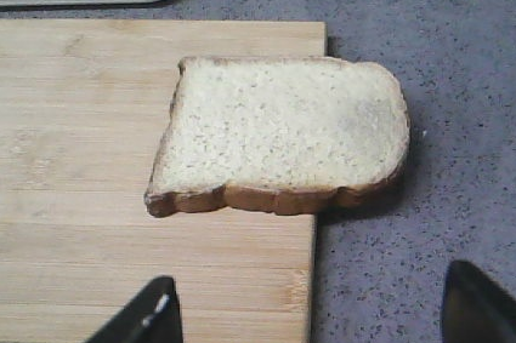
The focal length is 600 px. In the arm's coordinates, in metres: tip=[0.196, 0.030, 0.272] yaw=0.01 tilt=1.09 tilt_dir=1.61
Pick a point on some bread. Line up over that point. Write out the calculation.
Bread: at (282, 135)
Going straight down, the gripper lands: below the picture
Error right in the picture ≈ -0.025 m
Error up in the picture ≈ 0.172 m
Picture right, in the arm's axes = (cos(yaw), sin(yaw)) = (cos(0.01), sin(0.01)) = (1.000, 0.010)
Picture up, in the arm's axes = (-sin(yaw), cos(yaw)) = (-0.010, 1.000)
Move = error right × picture right + error up × picture up = -0.025 × (1.000, 0.010) + 0.172 × (-0.010, 1.000) = (-0.027, 0.172) m
New position = tip + move = (0.196, 0.030) + (-0.027, 0.172) = (0.169, 0.202) m
Length of the move = √((-0.027)² + 0.172²) = 0.174 m
Already lined up (within 0.02 m)? 0.174 ≥ 0.02, so no
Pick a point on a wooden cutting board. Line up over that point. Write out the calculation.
Wooden cutting board: at (45, 110)
Going straight down, the gripper lands: below the picture
Error right in the picture ≈ -0.175 m
Error up in the picture ≈ 0.215 m
Picture right, in the arm's axes = (cos(yaw), sin(yaw)) = (cos(0.01), sin(0.01)) = (1.000, 0.010)
Picture up, in the arm's axes = (-sin(yaw), cos(yaw)) = (-0.010, 1.000)
Move = error right × picture right + error up × picture up = -0.175 × (1.000, 0.010) + 0.215 × (-0.010, 1.000) = (-0.177, 0.213) m
New position = tip + move = (0.196, 0.030) + (-0.177, 0.213) = (0.019, 0.243) m
Length of the move = √((-0.177)² + 0.213²) = 0.277 m
Already lined up (within 0.02 m)? 0.277 ≥ 0.02, so no
